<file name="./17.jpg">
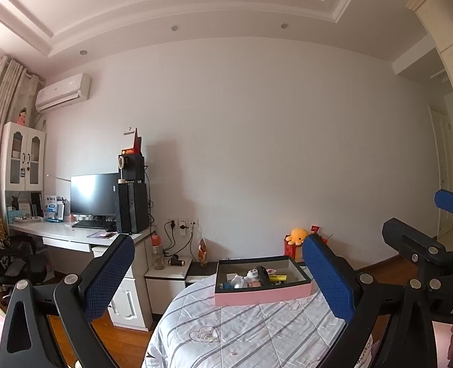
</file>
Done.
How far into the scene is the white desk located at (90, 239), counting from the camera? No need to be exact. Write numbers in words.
Four feet
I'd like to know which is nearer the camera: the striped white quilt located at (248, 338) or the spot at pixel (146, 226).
The striped white quilt located at (248, 338)
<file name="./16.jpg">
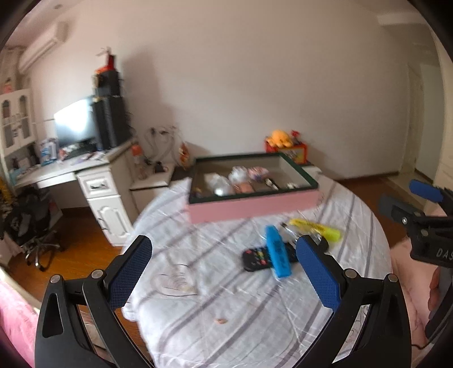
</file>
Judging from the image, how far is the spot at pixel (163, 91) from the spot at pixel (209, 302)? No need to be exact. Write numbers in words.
Five feet
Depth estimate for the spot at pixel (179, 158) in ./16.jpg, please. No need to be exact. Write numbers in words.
Five feet
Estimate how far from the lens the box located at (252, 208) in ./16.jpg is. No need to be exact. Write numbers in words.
One foot
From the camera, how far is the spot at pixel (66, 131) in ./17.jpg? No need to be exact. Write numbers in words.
Five feet
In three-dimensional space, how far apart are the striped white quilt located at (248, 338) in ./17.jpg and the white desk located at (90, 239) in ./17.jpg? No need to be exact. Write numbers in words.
Four feet
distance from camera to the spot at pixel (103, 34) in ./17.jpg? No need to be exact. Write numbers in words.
Four feet
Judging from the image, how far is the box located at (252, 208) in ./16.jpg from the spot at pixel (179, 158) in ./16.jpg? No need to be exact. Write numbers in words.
Four feet
